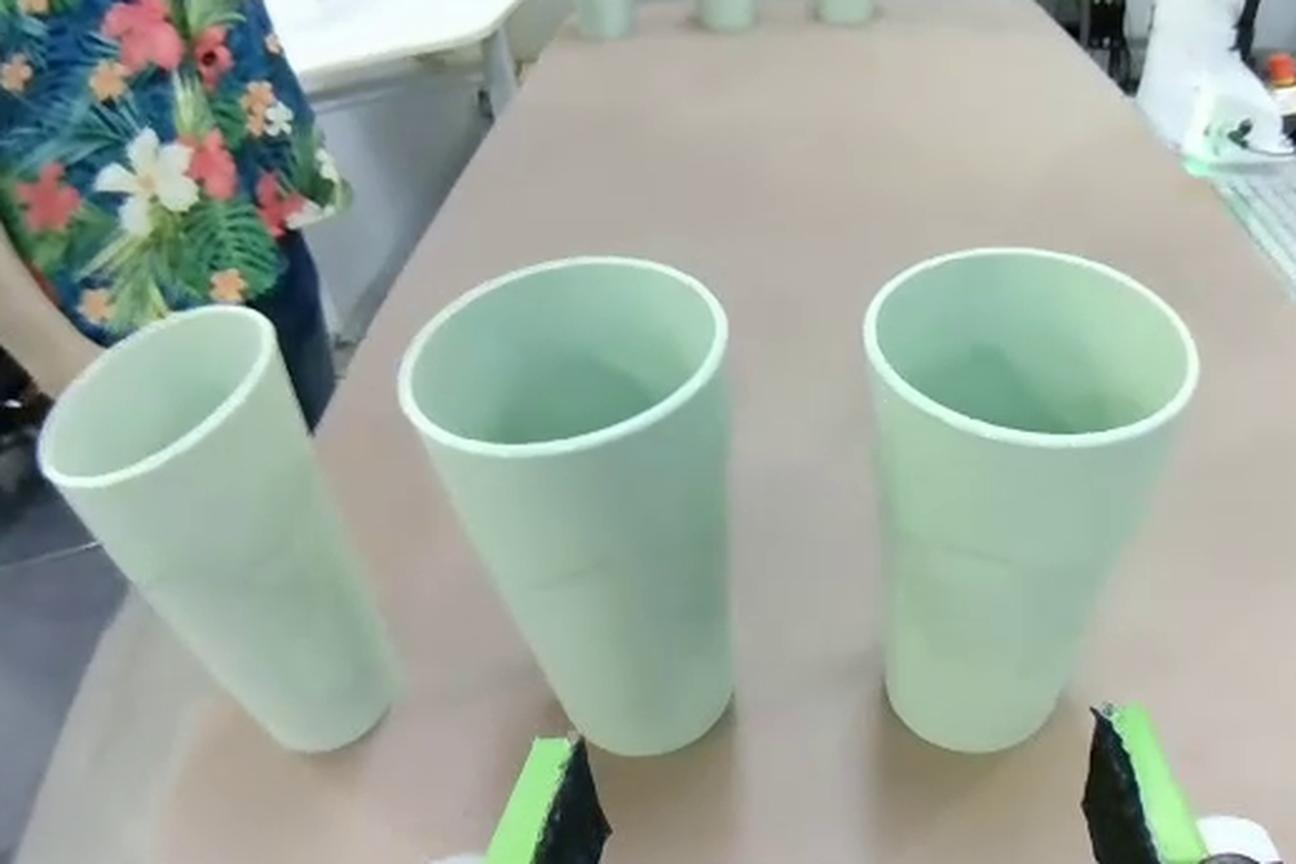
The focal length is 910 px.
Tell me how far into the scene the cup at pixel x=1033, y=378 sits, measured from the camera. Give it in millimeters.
281

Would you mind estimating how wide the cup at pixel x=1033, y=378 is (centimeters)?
7

